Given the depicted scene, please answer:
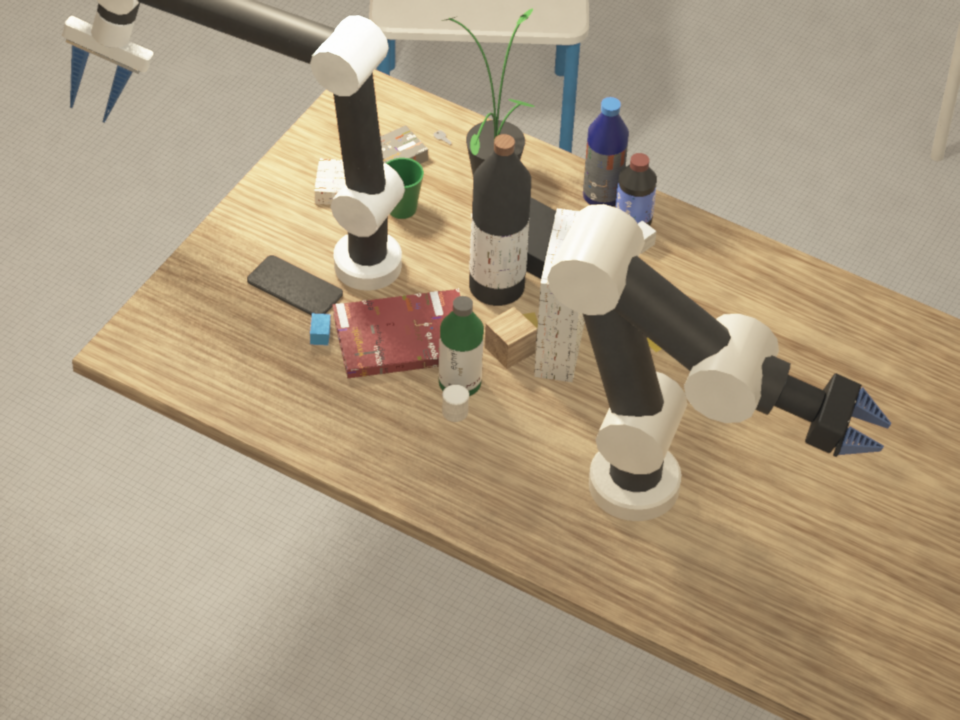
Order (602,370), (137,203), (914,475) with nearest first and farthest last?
(602,370) < (914,475) < (137,203)

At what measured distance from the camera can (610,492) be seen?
3.86 metres

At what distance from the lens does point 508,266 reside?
13.383 ft

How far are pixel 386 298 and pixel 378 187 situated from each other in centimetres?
18.9

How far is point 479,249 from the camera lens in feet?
13.34

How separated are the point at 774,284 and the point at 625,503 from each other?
539mm

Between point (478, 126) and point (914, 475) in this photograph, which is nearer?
point (914, 475)

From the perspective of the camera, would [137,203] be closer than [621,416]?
No

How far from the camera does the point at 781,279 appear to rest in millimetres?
4199

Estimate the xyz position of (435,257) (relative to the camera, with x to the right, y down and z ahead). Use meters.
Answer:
(-0.070, -0.162, 4.208)

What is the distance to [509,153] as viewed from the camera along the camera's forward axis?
12.926 ft

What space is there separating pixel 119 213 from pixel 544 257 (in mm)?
1657

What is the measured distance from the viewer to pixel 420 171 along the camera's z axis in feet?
13.87

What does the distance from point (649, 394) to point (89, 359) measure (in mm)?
890

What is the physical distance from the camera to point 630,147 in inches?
226.26

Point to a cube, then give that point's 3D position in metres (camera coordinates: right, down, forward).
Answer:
(510, 337), at (0.046, -0.034, 4.024)

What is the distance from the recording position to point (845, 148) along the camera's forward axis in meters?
5.77

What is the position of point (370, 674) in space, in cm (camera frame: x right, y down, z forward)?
(-19.8, 56.8, 481.4)
